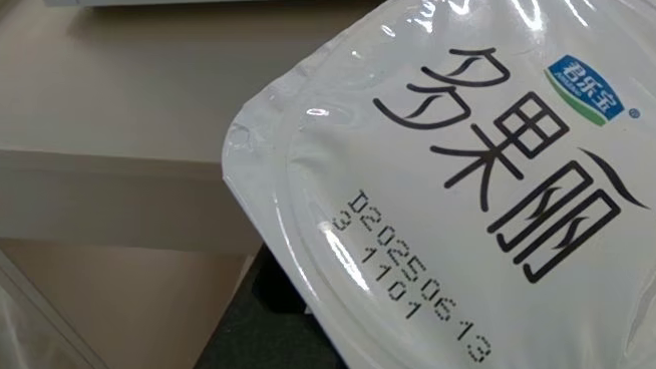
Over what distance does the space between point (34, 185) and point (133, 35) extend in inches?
4.29

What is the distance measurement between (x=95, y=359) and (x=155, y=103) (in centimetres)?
34.2

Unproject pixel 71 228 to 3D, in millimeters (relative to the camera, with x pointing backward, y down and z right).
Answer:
(-450, 27, -158)

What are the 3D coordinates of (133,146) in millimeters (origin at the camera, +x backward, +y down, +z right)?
(-374, -21, -101)

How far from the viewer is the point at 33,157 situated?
1.279 feet

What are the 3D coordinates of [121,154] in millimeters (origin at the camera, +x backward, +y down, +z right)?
(-372, -16, -107)

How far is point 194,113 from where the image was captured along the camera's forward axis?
384 millimetres

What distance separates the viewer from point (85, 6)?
474 millimetres

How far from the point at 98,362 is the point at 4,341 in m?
0.20

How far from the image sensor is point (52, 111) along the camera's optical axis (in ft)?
1.32

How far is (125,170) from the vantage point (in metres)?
0.38

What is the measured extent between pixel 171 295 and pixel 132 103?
1.298 ft

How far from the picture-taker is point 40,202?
429 millimetres

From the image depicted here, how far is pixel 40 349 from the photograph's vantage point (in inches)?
30.83

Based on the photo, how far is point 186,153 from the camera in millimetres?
364

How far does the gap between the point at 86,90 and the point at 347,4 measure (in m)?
0.17

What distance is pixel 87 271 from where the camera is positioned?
61.1 centimetres

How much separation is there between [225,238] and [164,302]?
35.4 centimetres
